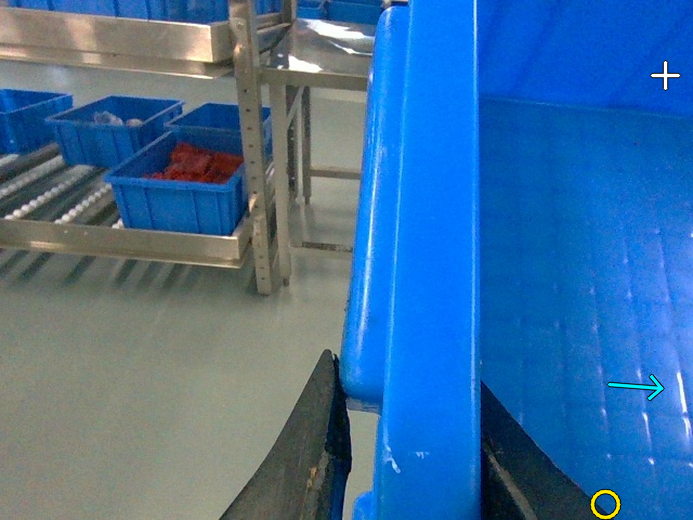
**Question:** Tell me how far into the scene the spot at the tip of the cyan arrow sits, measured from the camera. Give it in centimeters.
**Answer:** 22.6

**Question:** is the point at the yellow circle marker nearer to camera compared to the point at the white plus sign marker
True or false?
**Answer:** true

